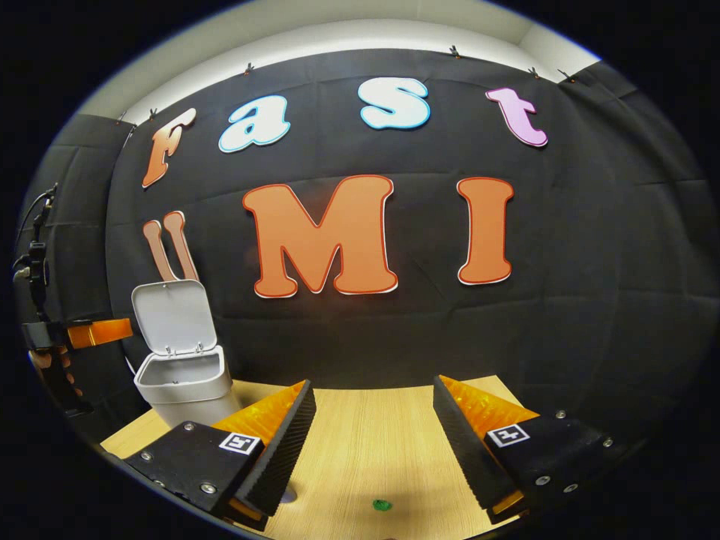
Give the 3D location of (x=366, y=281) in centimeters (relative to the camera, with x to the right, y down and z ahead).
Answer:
(1.6, 3.2, 58.6)

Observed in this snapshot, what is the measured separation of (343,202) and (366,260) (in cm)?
16.8

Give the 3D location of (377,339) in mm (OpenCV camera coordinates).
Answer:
(47, 210, 622)

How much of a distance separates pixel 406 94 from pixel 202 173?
63.6 cm

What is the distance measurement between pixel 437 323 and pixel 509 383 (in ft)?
1.327

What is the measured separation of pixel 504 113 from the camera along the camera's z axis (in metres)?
0.473

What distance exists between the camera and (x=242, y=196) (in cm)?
57.5

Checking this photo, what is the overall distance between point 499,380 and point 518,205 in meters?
0.591

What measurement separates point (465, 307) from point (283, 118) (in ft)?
2.534

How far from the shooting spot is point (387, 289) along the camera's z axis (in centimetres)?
58.6

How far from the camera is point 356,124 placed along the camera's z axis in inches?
20.33

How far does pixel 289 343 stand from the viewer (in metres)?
0.648

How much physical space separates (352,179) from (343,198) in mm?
56

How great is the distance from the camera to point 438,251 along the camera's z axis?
568mm

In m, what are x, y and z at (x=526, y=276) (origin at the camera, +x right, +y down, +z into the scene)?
(0.457, 0.017, 0.555)

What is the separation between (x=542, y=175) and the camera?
1.624 ft

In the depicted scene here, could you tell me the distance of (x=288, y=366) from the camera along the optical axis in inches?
26.30

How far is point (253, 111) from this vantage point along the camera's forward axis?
53.2 cm
